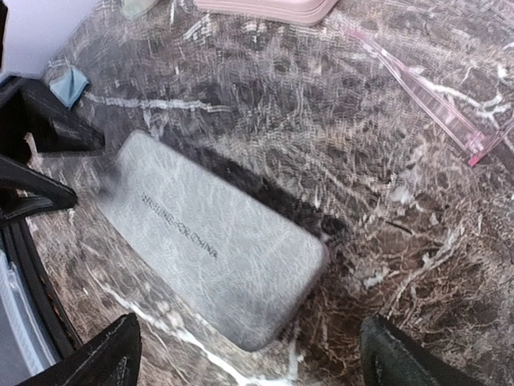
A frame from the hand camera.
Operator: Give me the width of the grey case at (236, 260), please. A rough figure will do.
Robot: Roughly 6 cm
